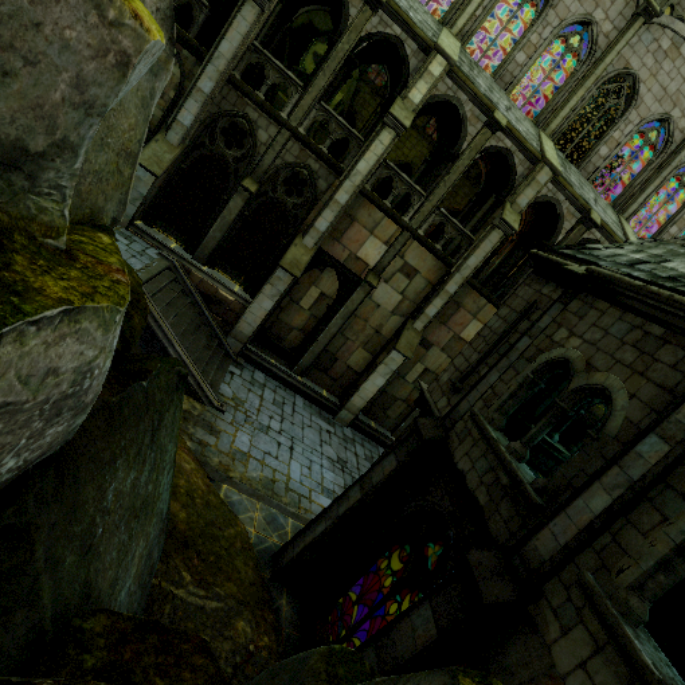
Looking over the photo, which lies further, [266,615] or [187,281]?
[187,281]

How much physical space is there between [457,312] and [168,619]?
1573cm

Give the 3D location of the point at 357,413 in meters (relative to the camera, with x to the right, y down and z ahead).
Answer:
(0.75, 3.26, 19.81)

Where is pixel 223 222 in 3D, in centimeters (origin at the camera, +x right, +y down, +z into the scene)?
(-463, -471, 1707)

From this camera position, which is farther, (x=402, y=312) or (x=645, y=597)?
(x=402, y=312)

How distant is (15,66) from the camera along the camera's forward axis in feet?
6.23

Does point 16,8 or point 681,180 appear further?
point 681,180

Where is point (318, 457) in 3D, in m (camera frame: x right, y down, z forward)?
(-0.86, 4.36, 16.36)

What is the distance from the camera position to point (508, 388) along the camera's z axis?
8.13 meters

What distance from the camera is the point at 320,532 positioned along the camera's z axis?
9.73m

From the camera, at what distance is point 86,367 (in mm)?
2428

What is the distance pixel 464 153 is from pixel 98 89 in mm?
17048

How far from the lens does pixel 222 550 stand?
9.31m

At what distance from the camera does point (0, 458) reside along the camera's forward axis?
234 cm

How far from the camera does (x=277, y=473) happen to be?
548 inches

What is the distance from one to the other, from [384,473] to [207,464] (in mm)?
5553

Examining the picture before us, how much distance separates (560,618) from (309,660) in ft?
10.5

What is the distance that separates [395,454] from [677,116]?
2233 cm

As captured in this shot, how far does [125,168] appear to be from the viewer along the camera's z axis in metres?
3.61

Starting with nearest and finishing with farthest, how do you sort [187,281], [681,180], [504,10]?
[187,281] → [681,180] → [504,10]

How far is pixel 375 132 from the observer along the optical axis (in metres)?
16.2

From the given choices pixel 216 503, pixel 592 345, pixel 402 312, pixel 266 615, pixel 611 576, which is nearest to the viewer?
pixel 611 576

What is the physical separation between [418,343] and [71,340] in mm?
17383
